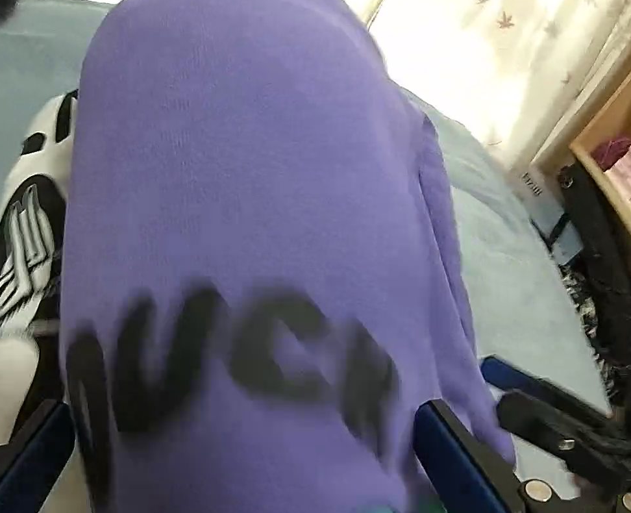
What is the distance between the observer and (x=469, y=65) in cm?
109.9

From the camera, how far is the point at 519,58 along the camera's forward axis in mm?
1045

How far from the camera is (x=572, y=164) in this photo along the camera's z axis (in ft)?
3.886

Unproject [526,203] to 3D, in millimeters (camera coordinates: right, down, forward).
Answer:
(818, -212, 1373)

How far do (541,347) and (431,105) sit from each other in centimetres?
79.7

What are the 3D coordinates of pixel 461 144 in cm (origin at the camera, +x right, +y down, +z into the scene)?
(51.4, -38.7, 128.6)

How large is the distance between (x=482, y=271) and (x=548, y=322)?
0.940 feet

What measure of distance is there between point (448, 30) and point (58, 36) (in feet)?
3.269

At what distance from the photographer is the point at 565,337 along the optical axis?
0.956 m

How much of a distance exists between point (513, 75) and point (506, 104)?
106mm

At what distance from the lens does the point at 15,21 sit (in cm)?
59.0

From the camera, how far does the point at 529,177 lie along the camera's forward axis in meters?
1.369

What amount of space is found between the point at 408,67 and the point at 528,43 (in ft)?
1.419

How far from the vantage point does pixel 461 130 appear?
126.8 centimetres

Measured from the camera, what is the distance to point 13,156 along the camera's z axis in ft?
1.325

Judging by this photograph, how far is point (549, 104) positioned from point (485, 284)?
2.454 feet

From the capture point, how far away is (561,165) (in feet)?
4.038

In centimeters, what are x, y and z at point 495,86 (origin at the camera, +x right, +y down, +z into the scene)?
(60.9, -55.4, 113.4)
